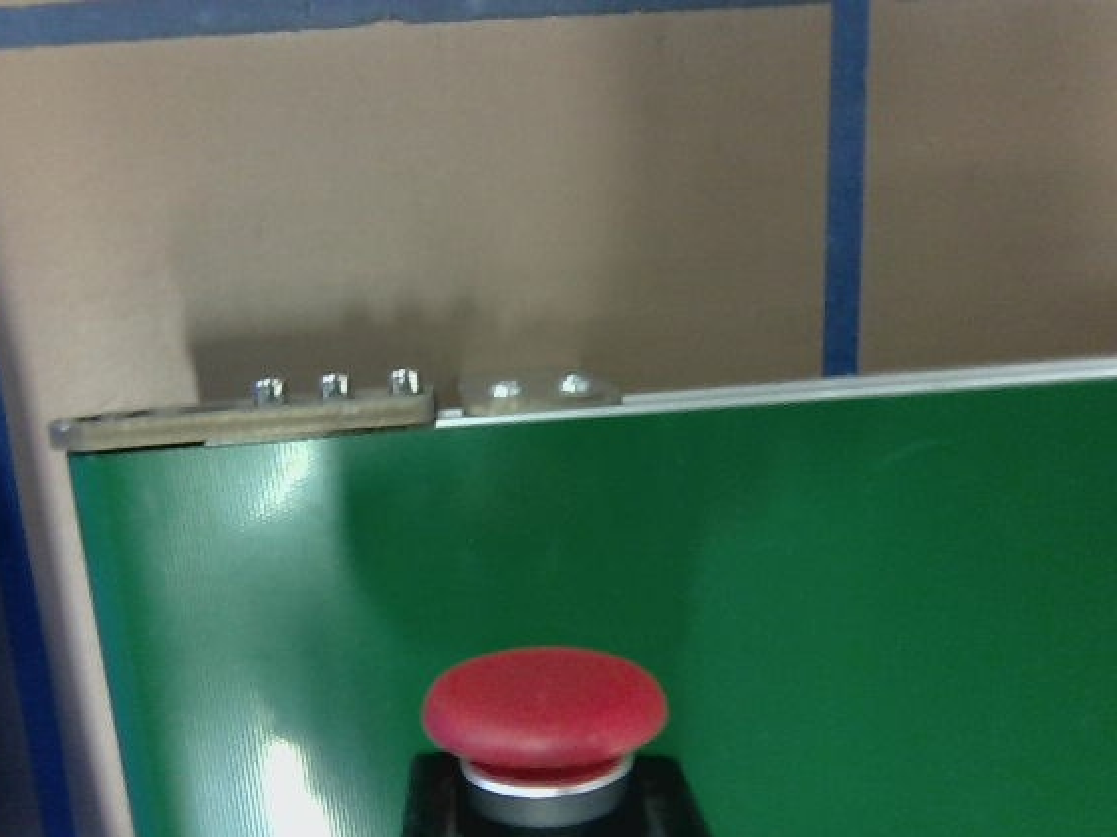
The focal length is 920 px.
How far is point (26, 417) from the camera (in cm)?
25.7
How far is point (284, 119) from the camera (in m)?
0.24
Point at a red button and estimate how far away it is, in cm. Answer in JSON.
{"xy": [532, 715], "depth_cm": 14.5}
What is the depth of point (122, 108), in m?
0.24
